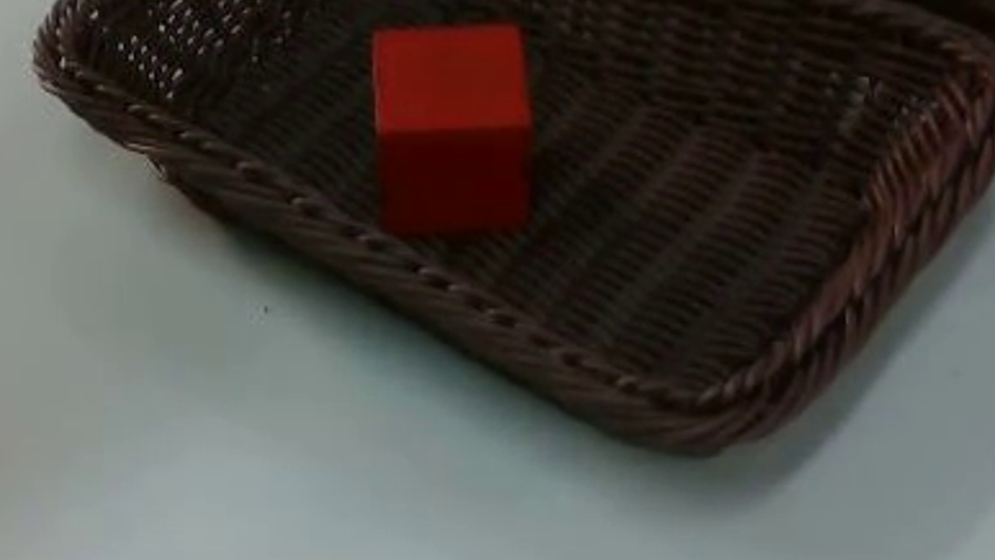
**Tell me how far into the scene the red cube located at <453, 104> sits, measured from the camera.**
50.0 cm

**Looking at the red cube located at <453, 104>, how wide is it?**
4.8 cm

